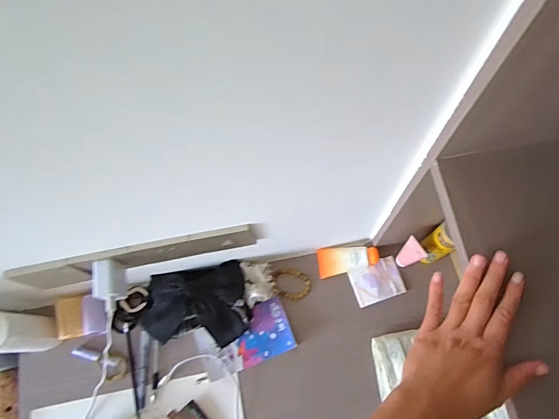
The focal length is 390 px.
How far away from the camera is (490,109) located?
1.052ft

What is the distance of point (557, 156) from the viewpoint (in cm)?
39.2

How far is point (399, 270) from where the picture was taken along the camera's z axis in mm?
749

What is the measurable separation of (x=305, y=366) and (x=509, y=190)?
0.496 meters

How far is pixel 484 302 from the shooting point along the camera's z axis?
1.124 feet

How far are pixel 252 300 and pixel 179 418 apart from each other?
23.5 cm

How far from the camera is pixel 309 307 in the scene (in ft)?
2.455

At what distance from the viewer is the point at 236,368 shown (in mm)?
704

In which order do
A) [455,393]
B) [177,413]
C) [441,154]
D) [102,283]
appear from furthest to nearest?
[177,413] → [102,283] → [441,154] → [455,393]

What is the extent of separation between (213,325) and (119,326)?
0.174m

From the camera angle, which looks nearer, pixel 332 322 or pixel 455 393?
pixel 455 393

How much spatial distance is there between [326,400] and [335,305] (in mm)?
172

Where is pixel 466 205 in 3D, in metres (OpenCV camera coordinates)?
(0.191, -0.004, 0.383)

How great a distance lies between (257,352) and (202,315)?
0.119 m

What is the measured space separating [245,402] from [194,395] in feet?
0.298

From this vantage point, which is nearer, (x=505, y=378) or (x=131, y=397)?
(x=505, y=378)

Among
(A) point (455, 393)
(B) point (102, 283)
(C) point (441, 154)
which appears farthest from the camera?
(B) point (102, 283)

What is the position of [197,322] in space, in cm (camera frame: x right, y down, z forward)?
(-14.6, 20.7, 72.2)

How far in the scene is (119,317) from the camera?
0.741 metres

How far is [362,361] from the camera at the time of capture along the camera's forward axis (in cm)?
71.6

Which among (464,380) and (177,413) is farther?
(177,413)

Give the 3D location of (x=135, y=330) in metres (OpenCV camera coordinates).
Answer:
(-0.262, 0.226, 0.748)

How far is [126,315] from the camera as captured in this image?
748 millimetres
